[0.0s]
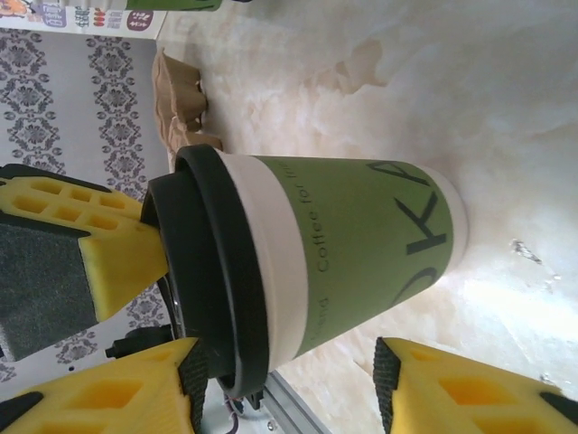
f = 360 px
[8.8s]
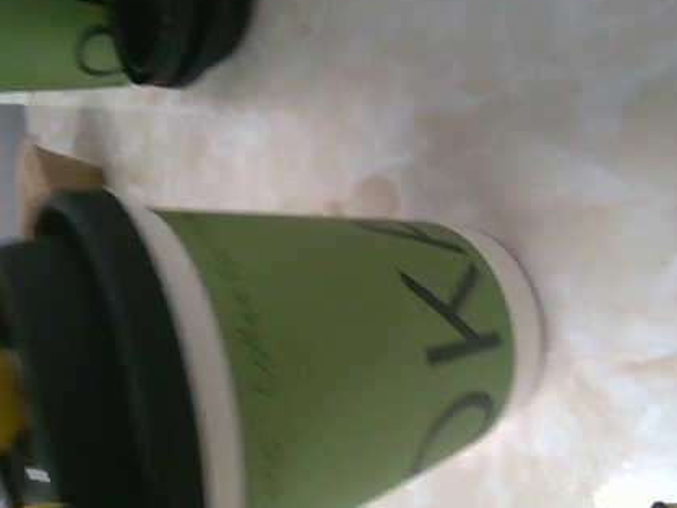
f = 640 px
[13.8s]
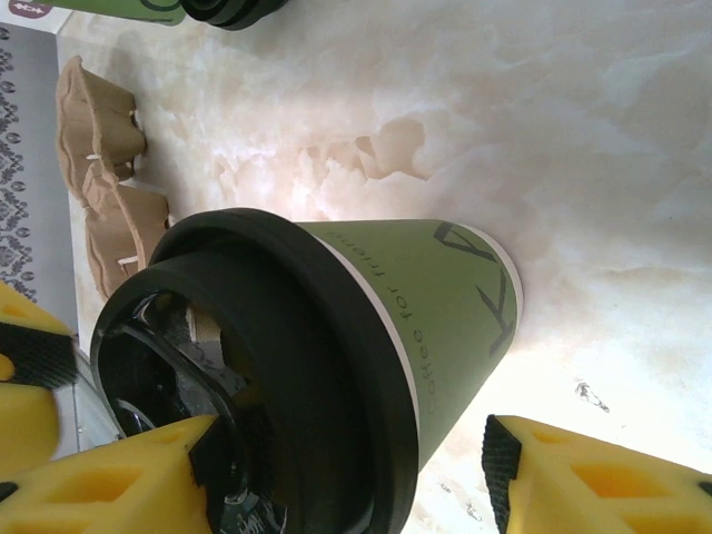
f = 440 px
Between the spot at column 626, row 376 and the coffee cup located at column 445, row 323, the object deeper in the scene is the spot at column 626, row 376.
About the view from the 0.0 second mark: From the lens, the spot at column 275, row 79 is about 28.5 centimeters away.
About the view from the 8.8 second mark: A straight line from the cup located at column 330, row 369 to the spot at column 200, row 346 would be 2.6 centimeters long.
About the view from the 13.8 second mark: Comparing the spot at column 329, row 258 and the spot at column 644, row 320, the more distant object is the spot at column 644, row 320.
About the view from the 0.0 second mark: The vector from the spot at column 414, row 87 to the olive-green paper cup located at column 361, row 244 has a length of 10.1 centimeters.
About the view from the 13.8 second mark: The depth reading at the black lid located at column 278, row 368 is 7.4 centimeters.
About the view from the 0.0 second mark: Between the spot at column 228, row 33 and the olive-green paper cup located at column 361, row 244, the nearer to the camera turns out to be the olive-green paper cup located at column 361, row 244.
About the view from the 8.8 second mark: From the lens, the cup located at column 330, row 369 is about 11.6 centimeters away.
